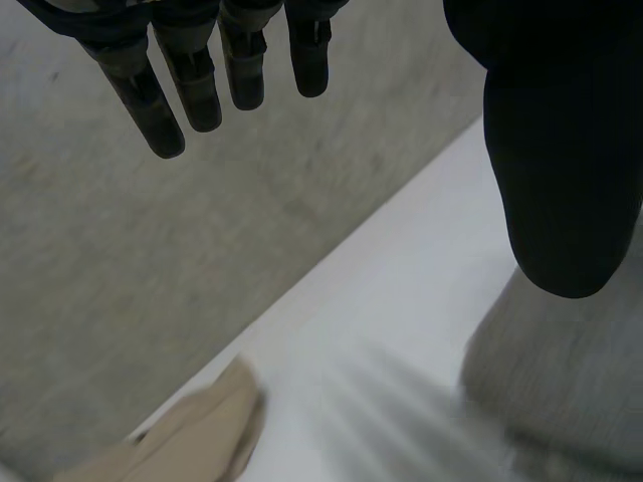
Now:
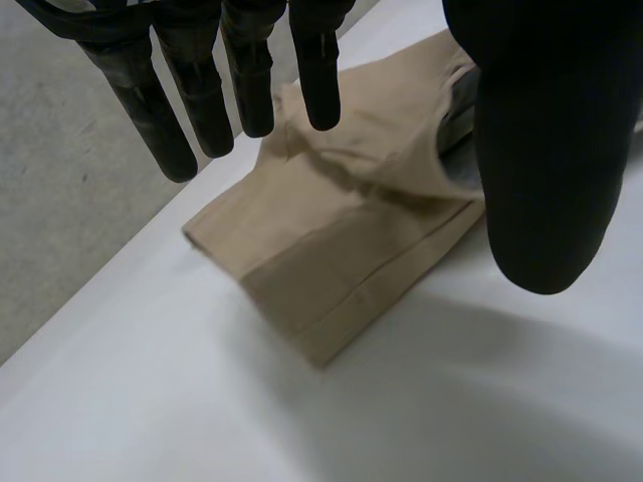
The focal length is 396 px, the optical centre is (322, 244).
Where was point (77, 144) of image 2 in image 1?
[191, 273]
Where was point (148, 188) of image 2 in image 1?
[240, 308]
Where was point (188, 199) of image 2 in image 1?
[269, 328]
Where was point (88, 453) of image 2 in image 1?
out of view
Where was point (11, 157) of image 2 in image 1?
[144, 285]
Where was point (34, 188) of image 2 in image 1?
[156, 308]
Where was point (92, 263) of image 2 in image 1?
[190, 369]
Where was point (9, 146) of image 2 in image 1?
[144, 277]
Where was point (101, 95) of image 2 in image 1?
[213, 235]
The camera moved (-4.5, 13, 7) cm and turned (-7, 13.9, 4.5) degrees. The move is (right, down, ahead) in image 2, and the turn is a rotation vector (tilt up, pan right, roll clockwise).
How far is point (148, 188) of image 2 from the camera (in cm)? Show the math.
In image 1: (240, 308)
Lens distortion: small
Without the rotation = (240, 308) rotated by (7, -13.9, -4.5) degrees = (138, 273)
Shift in y = 273 - 188 = 85 px
Pixels from centre = 273 - 244 = 29 px
Depth = (focal length * move down - pixels from centre * move ahead) / shift = (396 * 13 - 29 * 7) / 85 = (5148 - 203) / 85 = 4945 / 85 = 58.2 cm
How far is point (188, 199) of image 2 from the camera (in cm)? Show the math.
In image 1: (269, 328)
Lens distortion: small
Without the rotation = (269, 328) rotated by (7, -13.9, -4.5) degrees = (173, 290)
Shift in y = 290 - 199 = 91 px
Pixels from centre = 290 - 244 = 46 px
Depth = (focal length * move down - pixels from centre * move ahead) / shift = (396 * 13 - 46 * 7) / 91 = (5148 - 322) / 91 = 4826 / 91 = 53.0 cm
